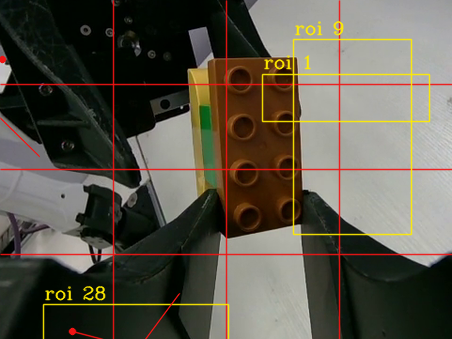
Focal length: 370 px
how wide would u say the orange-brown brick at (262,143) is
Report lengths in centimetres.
3.1
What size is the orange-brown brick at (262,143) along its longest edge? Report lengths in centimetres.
6.1
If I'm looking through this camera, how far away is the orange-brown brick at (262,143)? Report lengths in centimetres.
13.1
